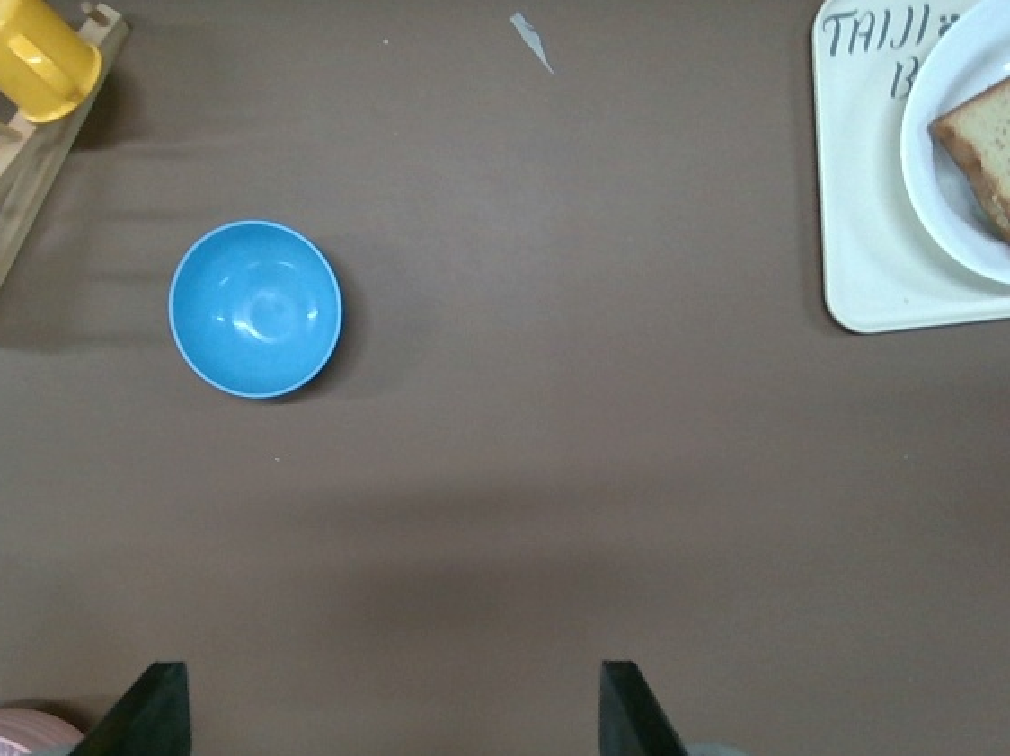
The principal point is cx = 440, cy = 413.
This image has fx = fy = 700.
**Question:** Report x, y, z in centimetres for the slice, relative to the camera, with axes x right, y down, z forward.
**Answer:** [38.4, -20.4, 49.9]

